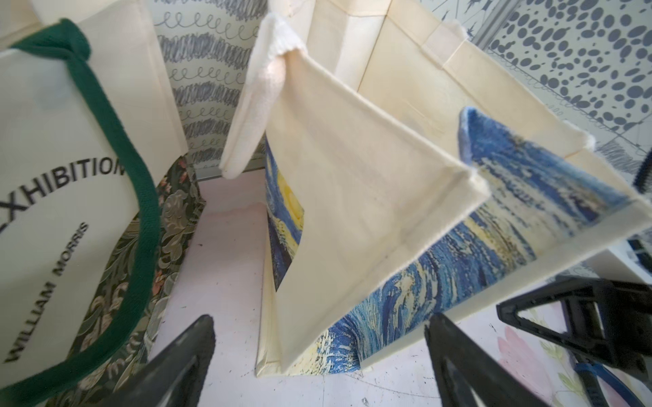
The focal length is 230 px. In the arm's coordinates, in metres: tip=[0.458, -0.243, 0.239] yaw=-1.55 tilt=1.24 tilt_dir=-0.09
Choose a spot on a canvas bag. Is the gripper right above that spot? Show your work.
Canvas bag: pixel (69, 280)
Going straight down, the gripper lands at: (257, 389)
Error right in the picture ≈ -0.147 m
Error up in the picture ≈ 0.039 m
Picture right, in the arm's axes = (cos(yaw), sin(yaw)) = (cos(-1.55), sin(-1.55)) = (0.021, -1.000)
Picture up, in the arm's axes = (-sin(yaw), cos(yaw)) = (1.000, 0.021)
Move = error right × picture right + error up × picture up = -0.147 × (0.021, -1.000) + 0.039 × (1.000, 0.021) = (0.036, 0.148) m
Target = tip + move = (0.458, -0.243) + (0.036, 0.148) = (0.494, -0.095) m
Distance to move = √(0.036² + 0.148²) = 0.152 m
Lined up (within 0.02 m)? 0.152 ≥ 0.02, so no
